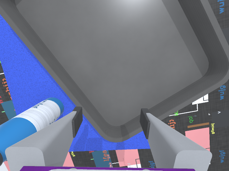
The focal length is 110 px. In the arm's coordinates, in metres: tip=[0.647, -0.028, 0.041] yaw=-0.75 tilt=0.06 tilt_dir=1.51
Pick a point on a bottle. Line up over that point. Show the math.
Bottle: pixel (29, 123)
Where the gripper would land: (114, 90)
Error right in the picture ≈ -0.107 m
Error up in the picture ≈ -0.027 m
Picture right, in the arm's axes = (cos(yaw), sin(yaw)) = (cos(-0.75), sin(-0.75)) = (0.732, -0.682)
Picture up, in the arm's axes = (-sin(yaw), cos(yaw)) = (0.682, 0.732)
Move = error right × picture right + error up × picture up = -0.107 × (0.732, -0.682) + (-0.027) × (0.682, 0.732) = (-0.097, 0.053) m
Target = tip + move = (0.647, -0.028) + (-0.097, 0.053) = (0.550, 0.025) m
Distance to move = √((-0.097)² + 0.053²) = 0.111 m
Lined up already (within 0.02 m)? 0.111 ≥ 0.02, so no
